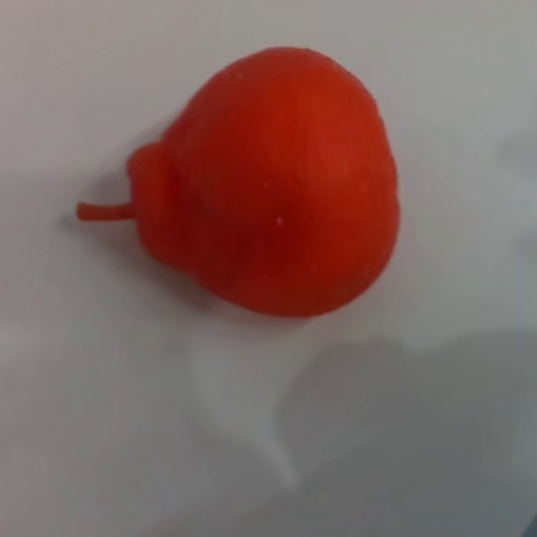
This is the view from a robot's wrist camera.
Question: Before the grasp: does the red fruit at pixel 263,196 fit within a 5 cm grip aperture? (Y/N)
Answer: N

Question: Could you estimate how far the red fruit at pixel 263,196 is from the camera in cm?
Answer: 22.9

